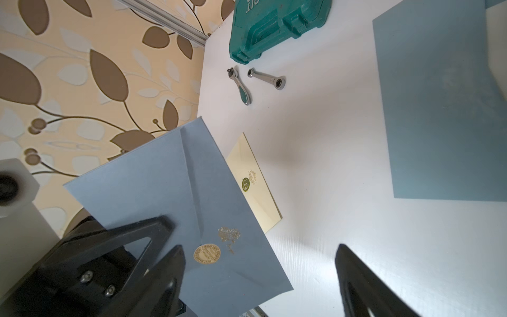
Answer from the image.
1. Along the viewing direction, how far away is the envelope @ <242, 162>? A rough figure will do.
I'd say 433 millimeters.
2. How wide is the round gold seal from the gripper's point of view? A rough figure will do.
I'd estimate 25 millimeters.
3. If I'm looking through this camera, how far away is the round gold seal? A rough figure will do.
172 millimeters.
4. I need the actual distance from the round gold seal @ <206, 254> to the envelope @ <242, 162>, not the on-screen one. A rough figure will do.
272 millimeters
